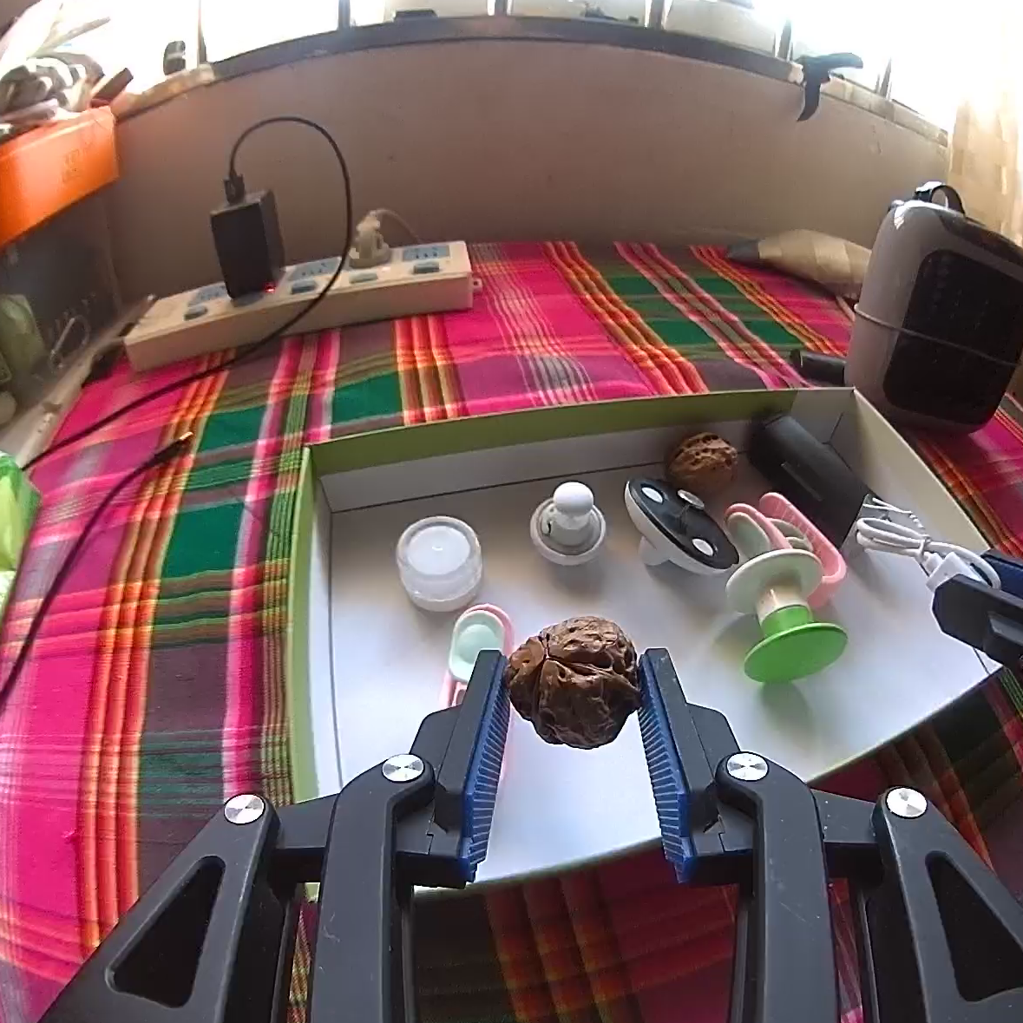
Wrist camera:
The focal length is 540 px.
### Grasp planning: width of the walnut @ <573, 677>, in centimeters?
2.6 centimeters

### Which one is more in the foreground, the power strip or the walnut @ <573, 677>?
The walnut

